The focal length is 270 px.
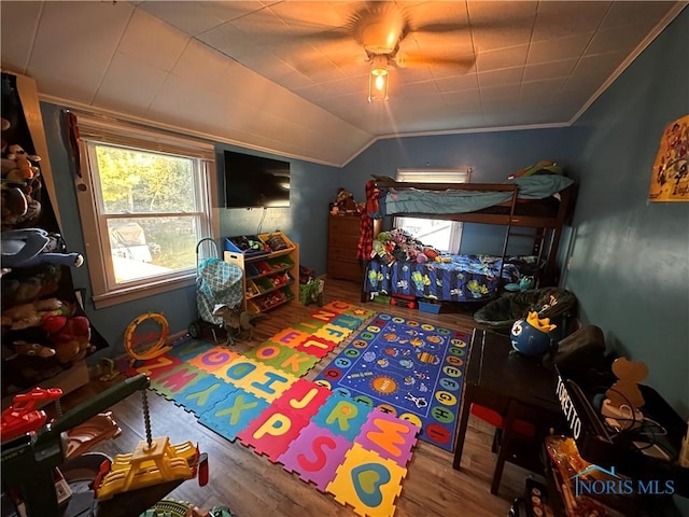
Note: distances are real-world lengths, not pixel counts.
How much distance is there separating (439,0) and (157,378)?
3.11 m

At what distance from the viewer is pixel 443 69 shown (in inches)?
82.6

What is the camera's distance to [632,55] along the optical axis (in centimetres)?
173

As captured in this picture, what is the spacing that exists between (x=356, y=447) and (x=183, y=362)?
1685 mm

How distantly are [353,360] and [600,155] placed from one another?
2.63 metres

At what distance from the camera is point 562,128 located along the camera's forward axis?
339 centimetres

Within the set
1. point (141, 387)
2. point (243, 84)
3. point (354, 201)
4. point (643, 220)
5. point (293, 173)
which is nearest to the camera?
point (141, 387)

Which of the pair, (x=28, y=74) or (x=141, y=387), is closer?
(x=141, y=387)

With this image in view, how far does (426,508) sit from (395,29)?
2585mm

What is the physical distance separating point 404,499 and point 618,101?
287 centimetres

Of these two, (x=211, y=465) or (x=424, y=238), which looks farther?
(x=424, y=238)

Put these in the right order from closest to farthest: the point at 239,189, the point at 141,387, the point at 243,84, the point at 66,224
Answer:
the point at 141,387 → the point at 66,224 → the point at 243,84 → the point at 239,189

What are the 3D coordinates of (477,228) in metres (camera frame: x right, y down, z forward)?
(1.98, -0.44, 4.02)

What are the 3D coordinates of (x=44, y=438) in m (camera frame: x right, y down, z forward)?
(-0.68, 0.41, 0.61)

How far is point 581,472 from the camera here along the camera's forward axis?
0.98 m

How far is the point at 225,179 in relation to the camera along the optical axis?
2.82 m

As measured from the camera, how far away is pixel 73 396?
1942mm

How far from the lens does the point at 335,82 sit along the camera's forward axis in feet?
7.92

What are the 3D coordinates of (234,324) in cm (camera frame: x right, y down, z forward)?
(-107, 64, 263)

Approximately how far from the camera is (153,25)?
1.64 meters

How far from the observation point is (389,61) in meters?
1.93

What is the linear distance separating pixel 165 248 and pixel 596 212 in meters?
3.68

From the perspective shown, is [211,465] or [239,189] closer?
[211,465]
